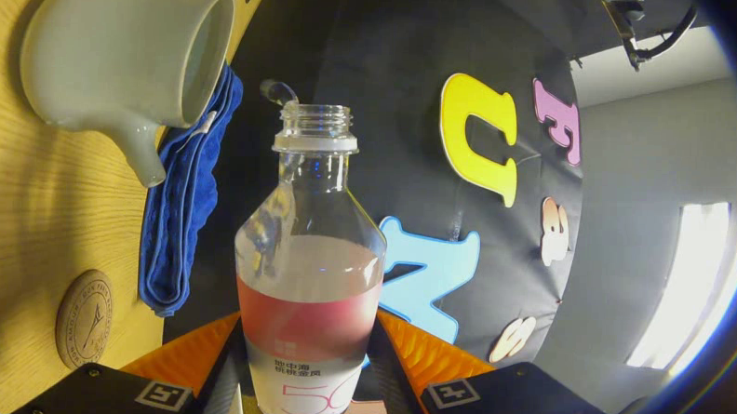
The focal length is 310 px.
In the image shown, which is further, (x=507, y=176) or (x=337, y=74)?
(x=507, y=176)

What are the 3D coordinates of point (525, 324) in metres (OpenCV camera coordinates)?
(0.568, 0.460, 0.871)

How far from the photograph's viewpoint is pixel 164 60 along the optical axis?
55 mm

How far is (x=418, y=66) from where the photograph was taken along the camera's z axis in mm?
661

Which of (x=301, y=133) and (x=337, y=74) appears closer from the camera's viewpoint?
(x=301, y=133)

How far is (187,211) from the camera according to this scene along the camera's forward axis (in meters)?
0.265

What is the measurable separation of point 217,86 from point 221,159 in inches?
7.89

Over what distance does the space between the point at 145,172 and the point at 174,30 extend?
4.9 centimetres

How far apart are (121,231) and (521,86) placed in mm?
1103

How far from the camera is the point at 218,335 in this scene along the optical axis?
0.346ft

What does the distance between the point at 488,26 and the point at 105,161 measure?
1.102m

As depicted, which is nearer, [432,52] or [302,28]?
[302,28]

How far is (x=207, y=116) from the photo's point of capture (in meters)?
0.286

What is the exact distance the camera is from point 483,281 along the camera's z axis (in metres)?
0.735

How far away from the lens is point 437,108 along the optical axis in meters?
0.679

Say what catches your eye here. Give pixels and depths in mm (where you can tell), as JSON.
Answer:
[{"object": "round coaster", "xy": [85, 318], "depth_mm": 111}, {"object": "water bottle", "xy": [310, 281]}]

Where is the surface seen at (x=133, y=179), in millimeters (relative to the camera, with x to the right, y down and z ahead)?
(-193, -24, 193)

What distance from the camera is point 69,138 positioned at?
0.274 ft
